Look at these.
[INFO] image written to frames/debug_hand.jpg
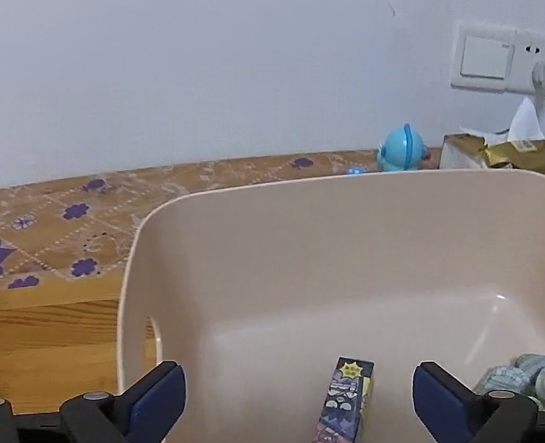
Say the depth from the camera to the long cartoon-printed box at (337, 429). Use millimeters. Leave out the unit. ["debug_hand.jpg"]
252
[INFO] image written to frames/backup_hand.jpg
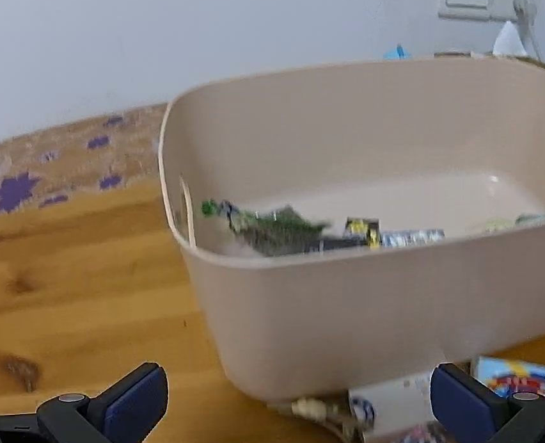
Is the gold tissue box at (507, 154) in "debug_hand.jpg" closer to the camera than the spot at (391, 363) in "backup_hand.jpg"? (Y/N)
N
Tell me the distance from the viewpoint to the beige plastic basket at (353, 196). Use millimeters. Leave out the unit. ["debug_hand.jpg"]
310
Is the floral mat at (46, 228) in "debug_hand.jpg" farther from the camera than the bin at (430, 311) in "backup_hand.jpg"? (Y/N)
Y
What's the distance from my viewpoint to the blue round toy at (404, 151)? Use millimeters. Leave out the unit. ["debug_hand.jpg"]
494
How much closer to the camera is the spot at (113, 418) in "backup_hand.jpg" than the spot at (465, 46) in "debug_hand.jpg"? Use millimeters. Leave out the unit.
438
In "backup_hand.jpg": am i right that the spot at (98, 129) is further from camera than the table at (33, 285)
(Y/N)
Y
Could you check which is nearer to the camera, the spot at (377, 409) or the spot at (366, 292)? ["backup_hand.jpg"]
spot at (366, 292)
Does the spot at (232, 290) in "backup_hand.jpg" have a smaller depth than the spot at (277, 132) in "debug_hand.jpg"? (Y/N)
Y
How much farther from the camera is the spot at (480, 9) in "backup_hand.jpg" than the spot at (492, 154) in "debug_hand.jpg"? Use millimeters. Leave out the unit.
143
